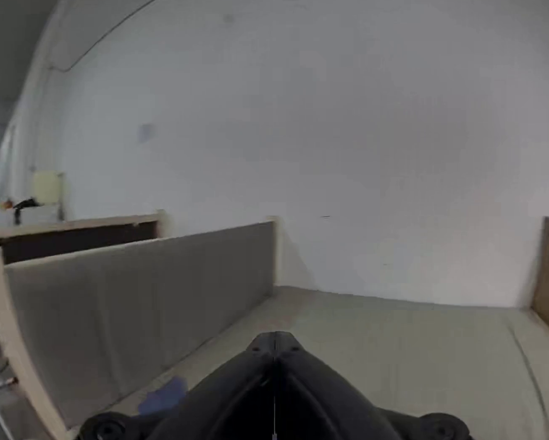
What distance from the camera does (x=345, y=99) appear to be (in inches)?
43.33

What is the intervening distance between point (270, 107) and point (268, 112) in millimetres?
30

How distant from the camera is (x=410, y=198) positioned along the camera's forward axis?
101.6cm

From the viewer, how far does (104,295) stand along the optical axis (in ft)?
1.273

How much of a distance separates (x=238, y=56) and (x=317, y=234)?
4.017 ft

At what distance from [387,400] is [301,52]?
5.194ft

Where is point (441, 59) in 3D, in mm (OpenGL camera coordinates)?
(870, 853, -867)

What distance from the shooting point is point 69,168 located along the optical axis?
233.8 cm

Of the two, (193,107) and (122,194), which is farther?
(122,194)

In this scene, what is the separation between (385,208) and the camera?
1.066 meters

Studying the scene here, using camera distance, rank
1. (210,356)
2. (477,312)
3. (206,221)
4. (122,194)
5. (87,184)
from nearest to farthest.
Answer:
(210,356), (477,312), (206,221), (122,194), (87,184)

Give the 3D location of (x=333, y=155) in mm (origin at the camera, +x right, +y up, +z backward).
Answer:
(296, 326, -1147)

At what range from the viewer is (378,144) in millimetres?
1057

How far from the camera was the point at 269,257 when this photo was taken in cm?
115.2

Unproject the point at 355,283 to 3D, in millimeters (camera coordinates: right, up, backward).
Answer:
(410, -320, -1139)

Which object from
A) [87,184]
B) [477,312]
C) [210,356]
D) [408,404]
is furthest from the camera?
[87,184]

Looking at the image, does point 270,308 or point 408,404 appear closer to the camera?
point 408,404

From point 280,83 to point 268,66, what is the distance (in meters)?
0.159

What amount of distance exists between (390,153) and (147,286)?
3.665 feet

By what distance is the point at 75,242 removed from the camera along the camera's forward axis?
0.982 metres

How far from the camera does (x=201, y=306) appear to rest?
673 millimetres

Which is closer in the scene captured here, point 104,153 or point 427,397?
point 427,397

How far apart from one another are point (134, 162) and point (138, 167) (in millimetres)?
81
